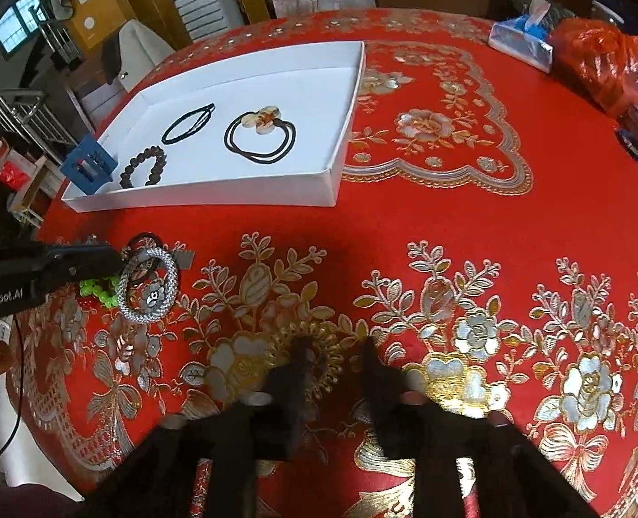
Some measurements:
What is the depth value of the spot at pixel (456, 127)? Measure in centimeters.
19.1 centimeters.
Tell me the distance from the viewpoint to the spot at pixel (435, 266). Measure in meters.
The spot at pixel (435, 266) sits about 0.146 meters away.
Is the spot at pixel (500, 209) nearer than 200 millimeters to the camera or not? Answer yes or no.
yes
